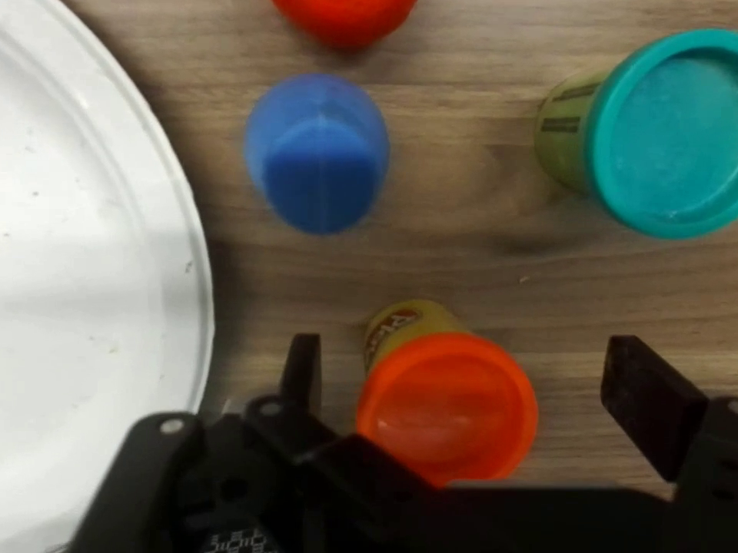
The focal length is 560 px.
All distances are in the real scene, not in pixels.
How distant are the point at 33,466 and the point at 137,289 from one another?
0.080m

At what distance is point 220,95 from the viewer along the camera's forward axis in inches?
6.95

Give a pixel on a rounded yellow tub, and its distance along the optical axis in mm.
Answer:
[413,318], 180 mm

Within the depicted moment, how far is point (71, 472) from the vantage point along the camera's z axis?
20.0 cm

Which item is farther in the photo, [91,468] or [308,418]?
[91,468]

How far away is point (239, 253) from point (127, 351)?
0.172 feet

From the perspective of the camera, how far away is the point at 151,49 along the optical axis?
171 mm

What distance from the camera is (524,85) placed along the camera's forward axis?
0.185 m

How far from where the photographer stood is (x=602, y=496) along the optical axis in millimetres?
95

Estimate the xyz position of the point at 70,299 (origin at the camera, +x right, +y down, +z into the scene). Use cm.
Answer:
(-10.0, 0.8, 18.8)

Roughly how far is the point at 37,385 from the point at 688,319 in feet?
0.789

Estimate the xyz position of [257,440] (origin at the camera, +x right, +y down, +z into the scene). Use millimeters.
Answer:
(-21, 31, 107)

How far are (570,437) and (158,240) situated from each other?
6.83 inches

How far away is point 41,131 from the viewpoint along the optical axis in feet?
0.559

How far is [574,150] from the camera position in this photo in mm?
153

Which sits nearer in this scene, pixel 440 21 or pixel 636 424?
pixel 636 424

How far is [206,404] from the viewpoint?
0.680ft

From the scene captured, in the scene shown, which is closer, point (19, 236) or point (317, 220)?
point (317, 220)
